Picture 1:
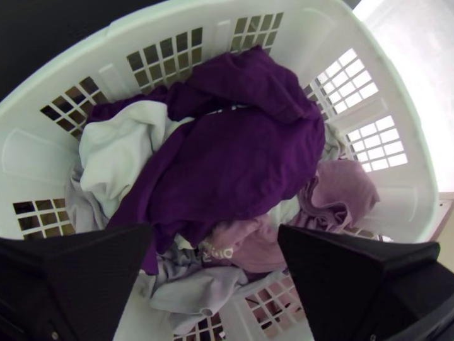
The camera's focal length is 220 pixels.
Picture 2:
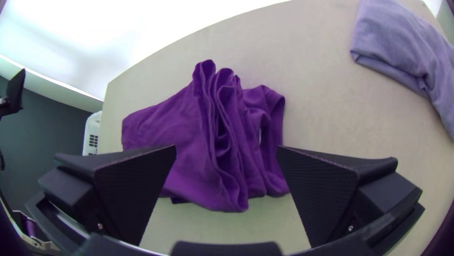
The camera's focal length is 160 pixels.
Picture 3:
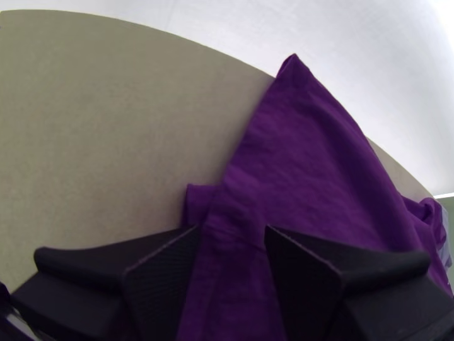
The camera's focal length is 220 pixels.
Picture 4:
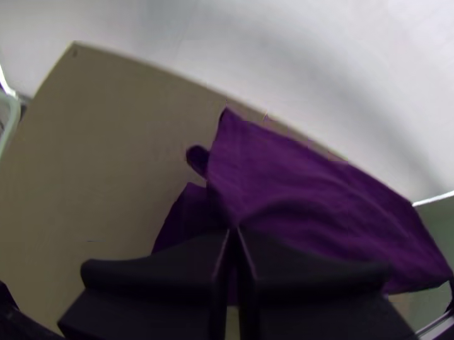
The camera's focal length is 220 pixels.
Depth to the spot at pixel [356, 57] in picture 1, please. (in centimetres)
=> 26.4 cm from the camera.
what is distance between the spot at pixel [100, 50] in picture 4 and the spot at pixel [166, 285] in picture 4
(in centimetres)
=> Approximately 40.0 cm.
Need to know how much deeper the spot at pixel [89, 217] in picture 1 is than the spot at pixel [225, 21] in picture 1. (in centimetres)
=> 4.0 cm farther.
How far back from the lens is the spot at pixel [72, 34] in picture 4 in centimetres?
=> Approximately 27.2 cm.
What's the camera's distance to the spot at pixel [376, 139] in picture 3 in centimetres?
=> Roughly 30.5 cm from the viewpoint.
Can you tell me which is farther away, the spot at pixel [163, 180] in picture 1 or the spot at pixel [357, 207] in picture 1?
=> The spot at pixel [357, 207] in picture 1 is farther.
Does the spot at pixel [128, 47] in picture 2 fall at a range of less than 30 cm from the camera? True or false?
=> false
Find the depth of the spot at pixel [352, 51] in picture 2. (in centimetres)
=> 17.1 cm, roughly.
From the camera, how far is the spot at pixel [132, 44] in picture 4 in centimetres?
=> It's 30.9 cm away.
